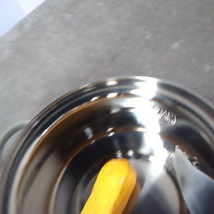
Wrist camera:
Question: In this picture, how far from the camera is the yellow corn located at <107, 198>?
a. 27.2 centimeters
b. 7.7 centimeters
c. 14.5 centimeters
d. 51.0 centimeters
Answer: a

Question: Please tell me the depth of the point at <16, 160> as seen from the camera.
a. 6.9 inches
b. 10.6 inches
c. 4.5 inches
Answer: b

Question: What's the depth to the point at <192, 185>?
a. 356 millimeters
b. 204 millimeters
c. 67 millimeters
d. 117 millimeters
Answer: d

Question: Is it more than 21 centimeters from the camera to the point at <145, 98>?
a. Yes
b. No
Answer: a

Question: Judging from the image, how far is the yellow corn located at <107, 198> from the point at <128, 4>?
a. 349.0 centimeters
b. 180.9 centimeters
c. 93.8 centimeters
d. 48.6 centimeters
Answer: d

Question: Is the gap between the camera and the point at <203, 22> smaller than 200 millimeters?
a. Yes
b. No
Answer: b

